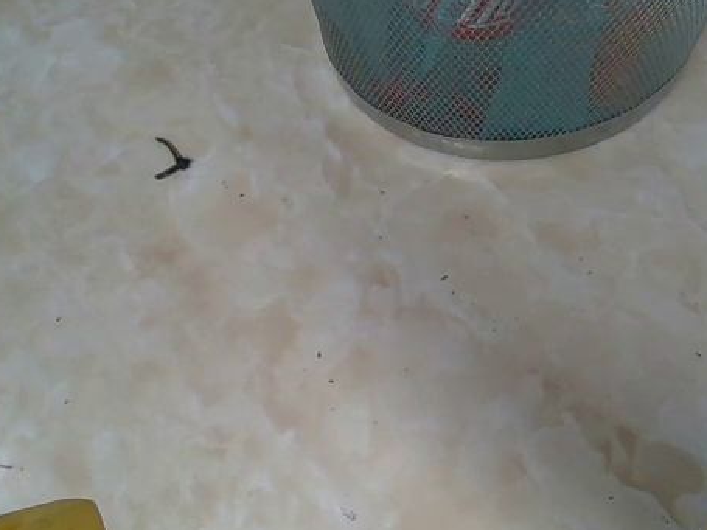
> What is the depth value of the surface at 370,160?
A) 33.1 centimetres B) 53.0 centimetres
A) 33.1 centimetres
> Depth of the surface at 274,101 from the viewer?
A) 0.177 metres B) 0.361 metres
B) 0.361 metres
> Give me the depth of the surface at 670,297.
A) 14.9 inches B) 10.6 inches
B) 10.6 inches
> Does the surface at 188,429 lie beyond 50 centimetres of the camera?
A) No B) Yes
A) No
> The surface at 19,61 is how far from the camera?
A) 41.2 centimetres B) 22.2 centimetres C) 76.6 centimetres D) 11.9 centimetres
A) 41.2 centimetres
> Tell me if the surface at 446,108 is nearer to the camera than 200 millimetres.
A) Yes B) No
B) No
